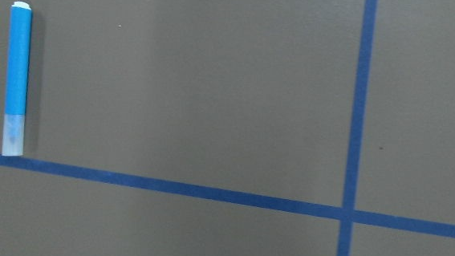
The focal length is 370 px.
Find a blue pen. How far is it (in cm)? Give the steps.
Pixel: (20, 10)
Opposite edges: (12, 155), (22, 2)
Size in the image = √((22 - 12)² + (155 - 2)²) = 153 px
Physical size ≈ 13.4 cm
Distance from the camera = focal length × physical size / size in the image = 370 × 13.4 / 153 = 32.4 cm
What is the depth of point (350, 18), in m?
0.311
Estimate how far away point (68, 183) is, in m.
0.321
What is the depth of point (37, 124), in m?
0.326
